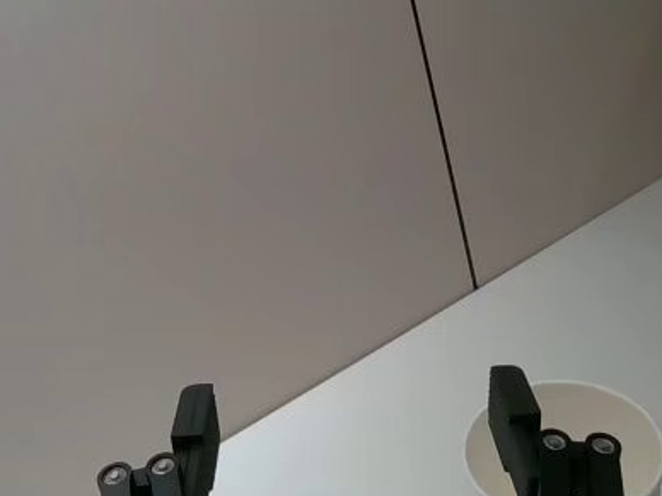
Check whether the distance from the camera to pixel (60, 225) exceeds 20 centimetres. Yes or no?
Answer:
Yes.
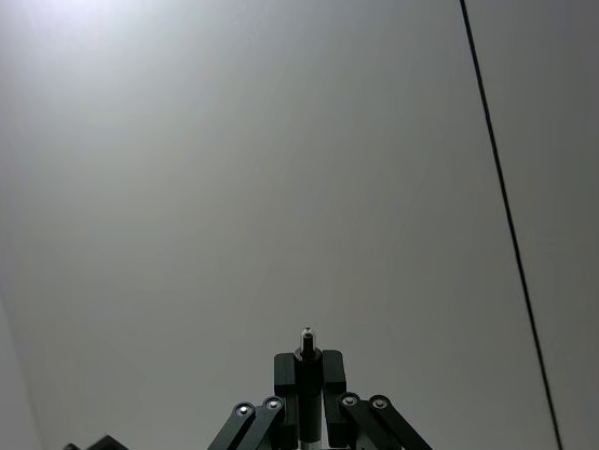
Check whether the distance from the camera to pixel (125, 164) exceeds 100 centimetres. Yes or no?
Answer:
No.
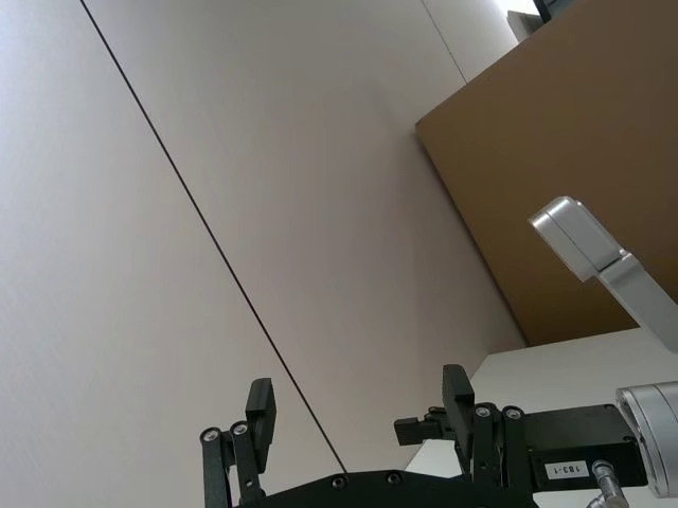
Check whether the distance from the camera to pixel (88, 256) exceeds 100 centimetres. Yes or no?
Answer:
No.
